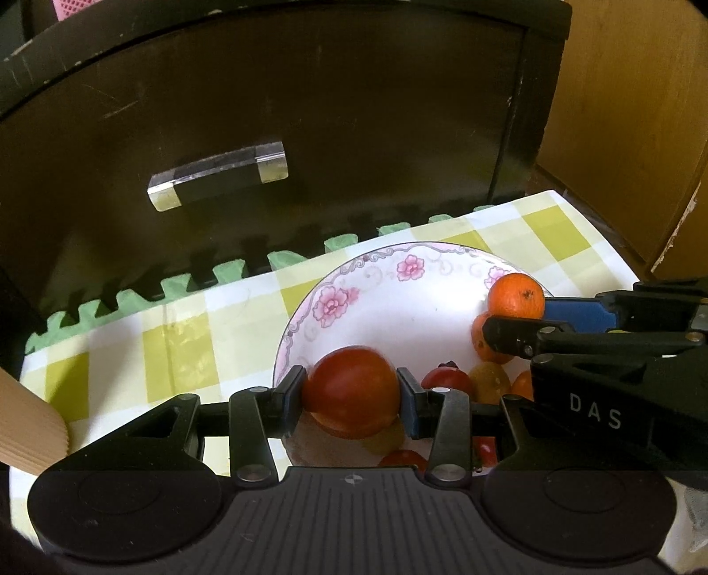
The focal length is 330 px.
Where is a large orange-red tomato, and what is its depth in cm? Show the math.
Location: (350, 392)
Endpoints: (321, 359), (385, 428)
Size in the image = sqrt((385 - 321)^2 + (428 - 359)^2) = 94 px
Physical size: about 3.8 cm
Distance from the camera = focal length * physical size / size in the image = 330 * 3.8 / 94 = 13.3 cm
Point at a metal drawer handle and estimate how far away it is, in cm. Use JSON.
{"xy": [212, 176], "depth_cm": 17.9}
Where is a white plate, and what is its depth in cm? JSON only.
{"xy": [409, 302], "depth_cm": 21.6}
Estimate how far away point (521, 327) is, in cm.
13.7
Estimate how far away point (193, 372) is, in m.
0.197
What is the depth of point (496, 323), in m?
0.154
